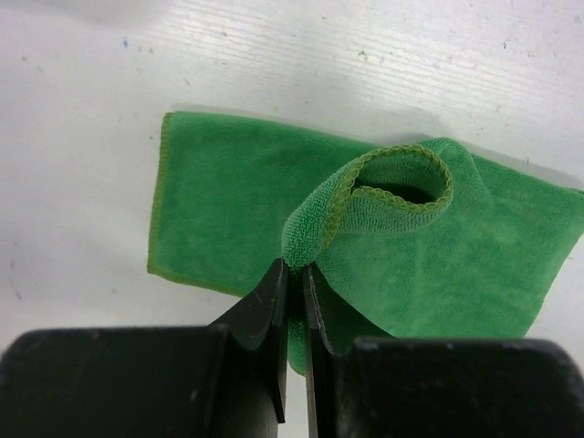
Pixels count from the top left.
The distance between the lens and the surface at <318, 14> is 22.4 cm.
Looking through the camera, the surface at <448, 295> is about 27.0 cm away.
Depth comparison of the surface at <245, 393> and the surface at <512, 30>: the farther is the surface at <512, 30>.
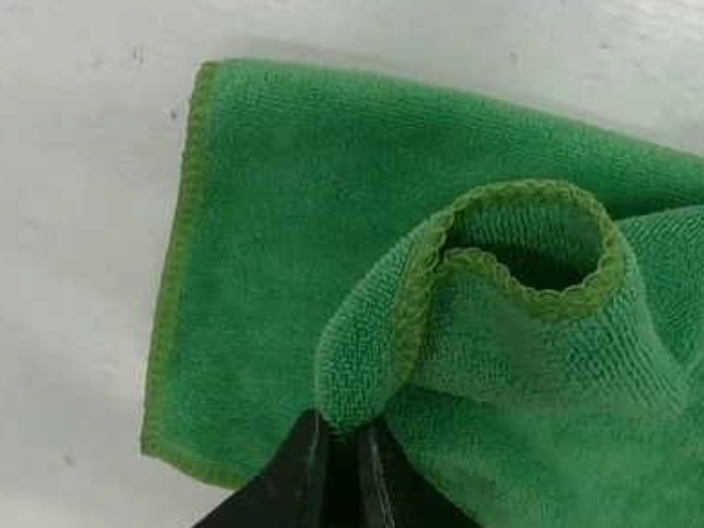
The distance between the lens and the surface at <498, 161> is 18.6 cm.
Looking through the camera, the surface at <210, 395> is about 22.6 cm away.
